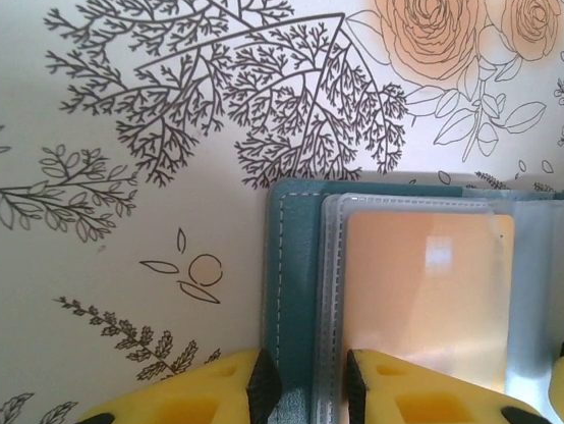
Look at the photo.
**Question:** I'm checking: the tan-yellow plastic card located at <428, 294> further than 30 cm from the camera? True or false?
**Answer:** false

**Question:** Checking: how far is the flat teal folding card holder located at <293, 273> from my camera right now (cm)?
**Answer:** It's about 9.2 cm away.

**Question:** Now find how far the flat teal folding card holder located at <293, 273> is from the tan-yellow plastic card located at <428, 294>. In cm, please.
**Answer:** Just about 3.8 cm.

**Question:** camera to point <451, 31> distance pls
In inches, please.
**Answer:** Looks like 4.3 in.

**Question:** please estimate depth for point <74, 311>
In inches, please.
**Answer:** About 3.1 in.

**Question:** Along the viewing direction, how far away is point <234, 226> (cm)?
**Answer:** About 8.9 cm.

